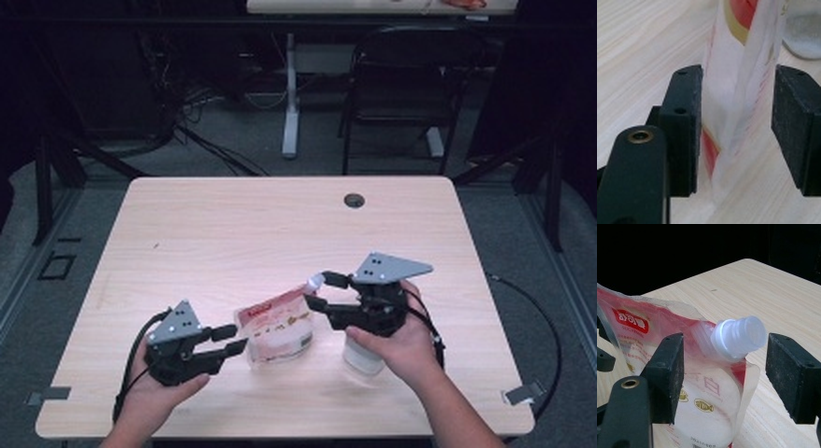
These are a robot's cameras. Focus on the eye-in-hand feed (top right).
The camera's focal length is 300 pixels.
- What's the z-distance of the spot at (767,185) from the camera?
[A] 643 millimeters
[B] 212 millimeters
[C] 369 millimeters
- [B] 212 millimeters
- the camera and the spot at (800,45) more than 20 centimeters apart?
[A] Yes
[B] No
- [A] Yes
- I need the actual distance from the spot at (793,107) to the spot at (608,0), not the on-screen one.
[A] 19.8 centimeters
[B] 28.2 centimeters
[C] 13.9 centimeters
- [B] 28.2 centimeters
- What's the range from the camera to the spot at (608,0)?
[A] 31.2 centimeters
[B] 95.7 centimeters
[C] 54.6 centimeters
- [A] 31.2 centimeters
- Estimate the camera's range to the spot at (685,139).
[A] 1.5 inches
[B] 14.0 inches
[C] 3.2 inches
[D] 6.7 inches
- [C] 3.2 inches
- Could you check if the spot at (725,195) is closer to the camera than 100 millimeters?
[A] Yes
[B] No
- [B] No
